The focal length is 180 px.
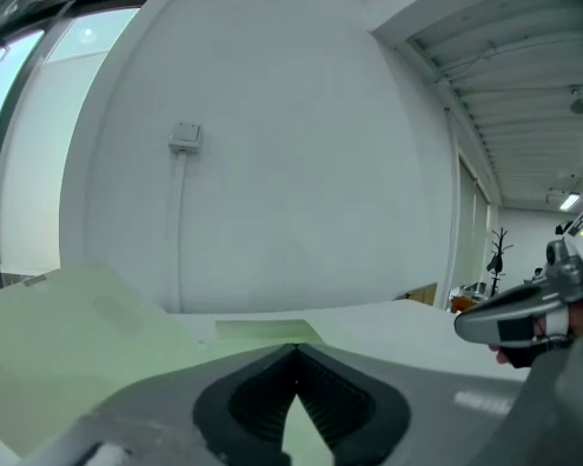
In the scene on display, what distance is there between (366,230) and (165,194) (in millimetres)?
746

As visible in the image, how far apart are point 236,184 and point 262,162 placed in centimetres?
10.8

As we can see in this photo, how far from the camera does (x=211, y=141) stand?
482 mm

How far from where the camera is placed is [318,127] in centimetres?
62.8

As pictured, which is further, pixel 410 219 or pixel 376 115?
pixel 410 219

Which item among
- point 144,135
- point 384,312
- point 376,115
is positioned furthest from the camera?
point 376,115

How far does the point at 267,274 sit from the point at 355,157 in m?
0.589

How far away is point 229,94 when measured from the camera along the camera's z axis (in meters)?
0.491

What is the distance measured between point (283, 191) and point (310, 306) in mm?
424

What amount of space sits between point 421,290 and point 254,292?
43.02 inches

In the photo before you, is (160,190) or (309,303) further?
(309,303)

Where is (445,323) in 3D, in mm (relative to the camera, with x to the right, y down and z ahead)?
(522, 288, 437)

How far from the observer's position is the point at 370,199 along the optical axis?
0.746m

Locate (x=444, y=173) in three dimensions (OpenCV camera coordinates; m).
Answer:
(1.219, -0.512, 1.154)

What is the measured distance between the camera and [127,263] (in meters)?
0.386

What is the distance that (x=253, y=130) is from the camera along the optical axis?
0.532 meters

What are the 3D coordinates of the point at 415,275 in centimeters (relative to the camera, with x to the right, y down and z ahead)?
(77.5, 25.3, 95.9)

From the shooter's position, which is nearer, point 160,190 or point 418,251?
point 160,190

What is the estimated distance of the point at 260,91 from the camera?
0.533 metres

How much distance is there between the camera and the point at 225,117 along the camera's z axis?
493 millimetres

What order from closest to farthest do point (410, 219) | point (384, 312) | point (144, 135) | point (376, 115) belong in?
point (144, 135) → point (384, 312) → point (376, 115) → point (410, 219)

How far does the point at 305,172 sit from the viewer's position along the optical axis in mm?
610

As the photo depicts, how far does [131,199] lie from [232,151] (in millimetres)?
321
